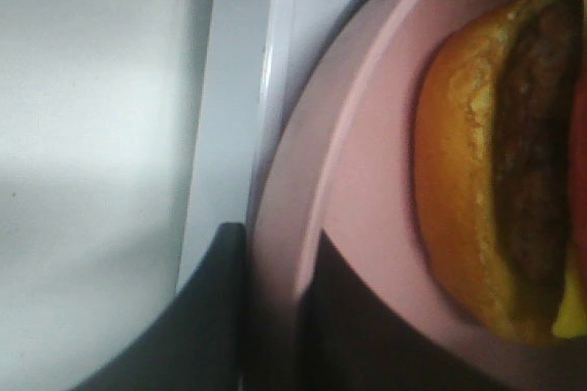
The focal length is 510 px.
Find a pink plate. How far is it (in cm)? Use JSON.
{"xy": [371, 155], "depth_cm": 14.4}
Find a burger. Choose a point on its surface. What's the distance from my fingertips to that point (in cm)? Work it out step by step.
Where the fingertips would meet: at (258, 258), depth: about 12.0 cm
Burger: at (505, 207), depth: about 13.7 cm
Ahead = object depth - fingertip depth = 13.7 - 12.0 = 1.7 cm
Right of the fingertips: about 6.5 cm
Down from the fingertips: about -0.9 cm
Total distance = sqrt(ahead^2 + right^2 + down^2) = sqrt(1.7^2 + 6.5^2 + (-0.9)^2) = 6.8 cm
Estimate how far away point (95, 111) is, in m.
0.146
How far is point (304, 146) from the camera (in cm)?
9.8
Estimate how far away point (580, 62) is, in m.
0.131
